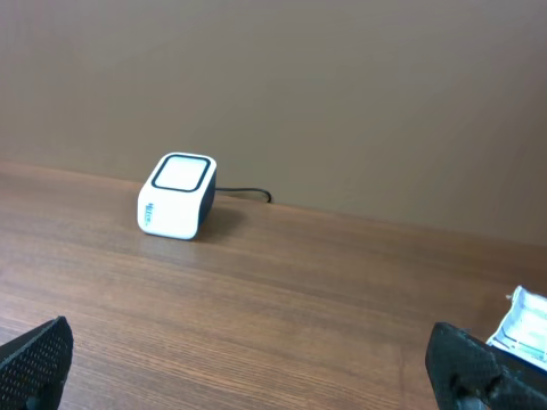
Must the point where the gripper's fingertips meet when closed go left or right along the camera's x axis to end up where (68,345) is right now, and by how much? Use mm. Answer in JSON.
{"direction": "left", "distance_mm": 47}

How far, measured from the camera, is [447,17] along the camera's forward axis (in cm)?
49.3

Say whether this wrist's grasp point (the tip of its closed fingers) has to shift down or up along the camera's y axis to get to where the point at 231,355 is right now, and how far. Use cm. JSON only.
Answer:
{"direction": "down", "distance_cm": 10.2}

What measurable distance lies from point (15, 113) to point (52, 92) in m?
0.11

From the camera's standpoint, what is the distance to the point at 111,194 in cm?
62.8

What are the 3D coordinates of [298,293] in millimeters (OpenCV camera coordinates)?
(27, 101, 426)

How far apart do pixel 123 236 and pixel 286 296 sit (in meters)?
0.25

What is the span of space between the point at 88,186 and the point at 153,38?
28.4 centimetres

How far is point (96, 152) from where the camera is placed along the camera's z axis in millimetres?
682

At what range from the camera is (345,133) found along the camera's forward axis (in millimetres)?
578

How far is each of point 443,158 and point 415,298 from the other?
236mm

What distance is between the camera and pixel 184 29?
563mm

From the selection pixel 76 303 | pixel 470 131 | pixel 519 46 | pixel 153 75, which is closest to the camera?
pixel 76 303

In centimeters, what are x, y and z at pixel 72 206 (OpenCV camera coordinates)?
(-32.2, 0.3, 56.9)

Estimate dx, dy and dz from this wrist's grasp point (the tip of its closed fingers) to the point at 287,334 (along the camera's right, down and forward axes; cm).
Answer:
(2.0, 9.2, 26.9)

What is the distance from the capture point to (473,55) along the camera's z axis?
0.50 metres

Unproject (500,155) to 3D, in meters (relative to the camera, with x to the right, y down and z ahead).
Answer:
(0.324, -0.071, 0.546)

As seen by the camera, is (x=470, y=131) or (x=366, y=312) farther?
(x=470, y=131)

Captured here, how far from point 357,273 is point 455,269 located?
13.8 cm

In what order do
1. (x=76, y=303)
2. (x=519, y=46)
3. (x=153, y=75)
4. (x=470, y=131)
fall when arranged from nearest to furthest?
(x=76, y=303), (x=519, y=46), (x=470, y=131), (x=153, y=75)

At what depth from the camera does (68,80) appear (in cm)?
63.6

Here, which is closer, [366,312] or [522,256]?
[366,312]

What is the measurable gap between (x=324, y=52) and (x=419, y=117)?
16.7 cm

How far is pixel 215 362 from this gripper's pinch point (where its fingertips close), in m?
0.26

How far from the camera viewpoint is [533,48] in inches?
19.24

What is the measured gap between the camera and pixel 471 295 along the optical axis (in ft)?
1.48

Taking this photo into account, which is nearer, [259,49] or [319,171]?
[259,49]
